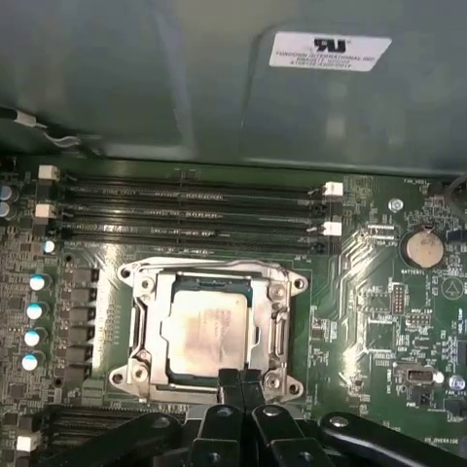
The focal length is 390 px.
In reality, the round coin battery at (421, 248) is 2.2 cm wide.
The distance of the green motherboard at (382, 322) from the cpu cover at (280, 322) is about 5.7 cm.
